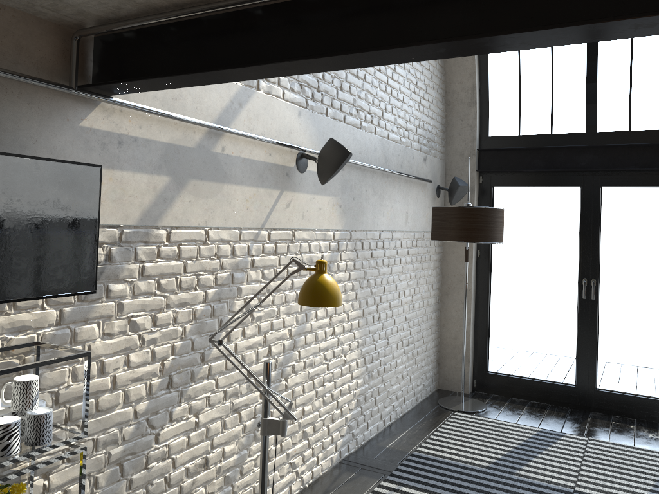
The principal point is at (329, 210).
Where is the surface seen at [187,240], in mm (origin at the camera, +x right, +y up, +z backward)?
(-689, -147, -2766)

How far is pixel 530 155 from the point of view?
597cm

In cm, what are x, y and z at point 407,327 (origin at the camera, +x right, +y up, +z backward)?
(74, -111, -539)

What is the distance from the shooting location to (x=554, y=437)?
486 cm

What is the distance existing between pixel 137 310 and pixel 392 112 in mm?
3120

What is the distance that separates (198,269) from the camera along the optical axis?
2.84m

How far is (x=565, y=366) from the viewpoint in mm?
7491

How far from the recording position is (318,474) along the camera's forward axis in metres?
3.94

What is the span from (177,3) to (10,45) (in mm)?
622

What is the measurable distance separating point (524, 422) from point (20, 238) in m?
4.89

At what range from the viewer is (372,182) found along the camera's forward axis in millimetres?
4637

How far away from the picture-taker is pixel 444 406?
5593 mm

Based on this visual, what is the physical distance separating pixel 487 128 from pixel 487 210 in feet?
7.37

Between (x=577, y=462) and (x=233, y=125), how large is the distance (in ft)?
11.9

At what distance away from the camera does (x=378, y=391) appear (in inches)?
190

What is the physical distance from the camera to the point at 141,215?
2508 millimetres

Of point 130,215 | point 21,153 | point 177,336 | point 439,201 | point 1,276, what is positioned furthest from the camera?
point 439,201

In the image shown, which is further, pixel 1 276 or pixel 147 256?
pixel 147 256

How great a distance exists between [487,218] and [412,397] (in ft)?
7.34

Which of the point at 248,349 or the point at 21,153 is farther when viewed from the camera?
the point at 248,349

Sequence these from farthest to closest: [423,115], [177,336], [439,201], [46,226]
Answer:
[439,201] > [423,115] > [177,336] > [46,226]

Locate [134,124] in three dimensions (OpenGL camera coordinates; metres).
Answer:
(-0.84, 0.37, -2.46)
